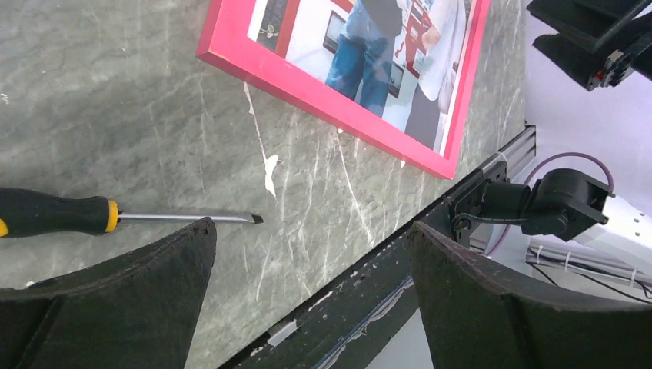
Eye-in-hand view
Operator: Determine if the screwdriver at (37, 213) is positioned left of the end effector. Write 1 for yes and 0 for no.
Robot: 1
